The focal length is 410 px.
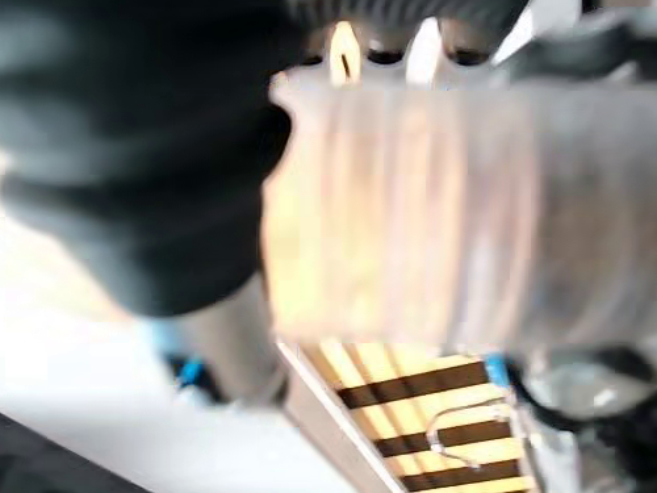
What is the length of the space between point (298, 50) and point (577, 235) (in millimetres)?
73

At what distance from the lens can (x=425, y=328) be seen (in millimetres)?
109

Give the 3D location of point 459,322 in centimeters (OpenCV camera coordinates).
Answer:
(3.3, 1.9, 10.6)

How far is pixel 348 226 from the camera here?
0.331ft

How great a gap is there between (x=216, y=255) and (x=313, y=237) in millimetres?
33

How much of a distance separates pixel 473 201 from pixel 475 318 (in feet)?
0.098

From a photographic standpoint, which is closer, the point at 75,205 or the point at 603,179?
the point at 75,205

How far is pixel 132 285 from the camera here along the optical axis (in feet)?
0.249

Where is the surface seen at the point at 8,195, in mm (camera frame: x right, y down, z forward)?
(-53, -8, 68)

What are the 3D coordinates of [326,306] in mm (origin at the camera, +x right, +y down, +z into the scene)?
(-1, 16, 111)

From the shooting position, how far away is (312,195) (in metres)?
0.099

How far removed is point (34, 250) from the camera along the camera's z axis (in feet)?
0.369

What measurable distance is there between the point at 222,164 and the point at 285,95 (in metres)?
0.050

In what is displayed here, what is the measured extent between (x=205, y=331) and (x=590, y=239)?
8.8 cm

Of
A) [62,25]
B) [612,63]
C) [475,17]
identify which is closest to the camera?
[62,25]

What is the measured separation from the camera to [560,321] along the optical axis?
10.2cm

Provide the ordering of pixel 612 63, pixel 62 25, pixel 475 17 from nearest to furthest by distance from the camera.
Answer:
1. pixel 62 25
2. pixel 475 17
3. pixel 612 63

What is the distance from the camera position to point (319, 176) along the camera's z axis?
0.325 feet

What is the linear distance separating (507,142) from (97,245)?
0.088 m

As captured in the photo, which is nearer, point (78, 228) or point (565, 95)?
point (78, 228)

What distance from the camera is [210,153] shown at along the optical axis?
2.38 inches

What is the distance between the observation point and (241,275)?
8.2cm

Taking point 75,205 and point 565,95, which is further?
point 565,95
